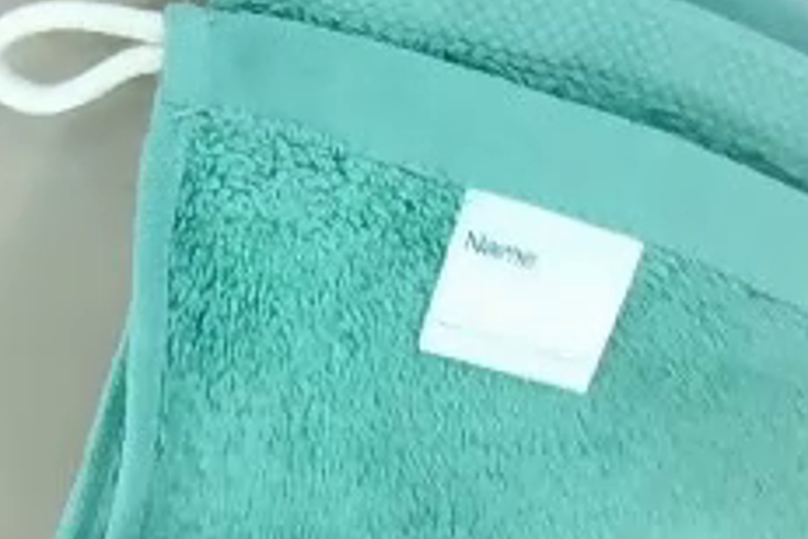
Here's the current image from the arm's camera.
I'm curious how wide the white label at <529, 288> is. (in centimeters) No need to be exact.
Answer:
3 cm.
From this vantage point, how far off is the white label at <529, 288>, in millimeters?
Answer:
199 mm.
